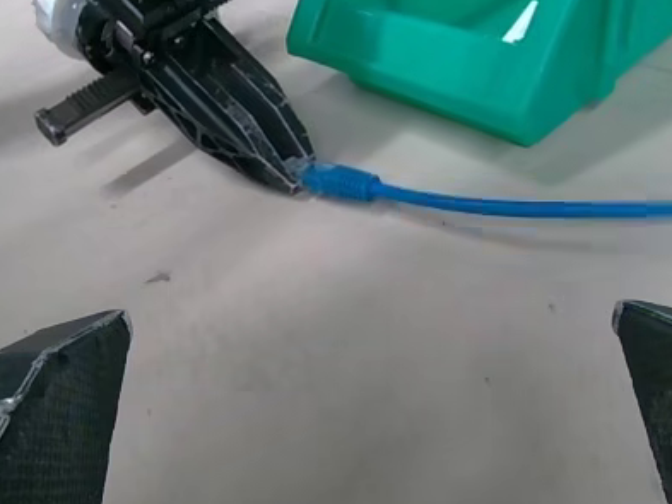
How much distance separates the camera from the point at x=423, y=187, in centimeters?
21.6cm
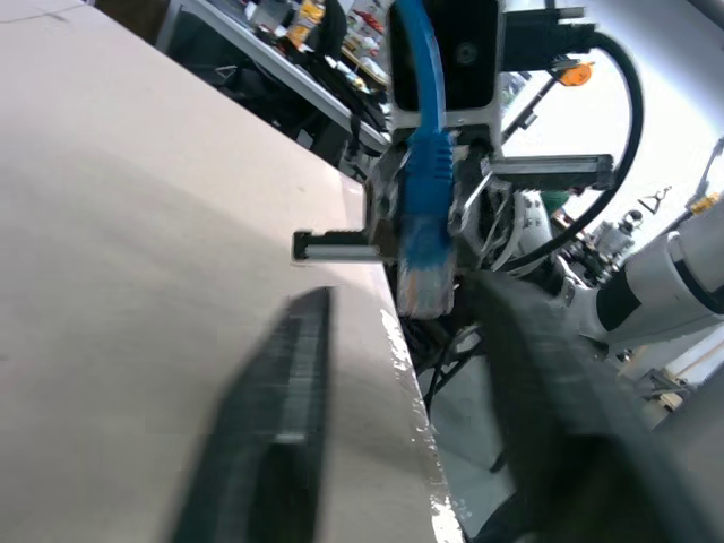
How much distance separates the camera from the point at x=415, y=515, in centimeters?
21.8cm
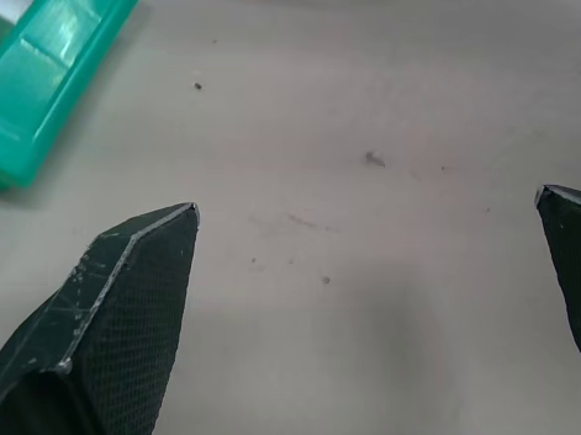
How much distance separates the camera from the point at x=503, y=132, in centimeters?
17.4cm
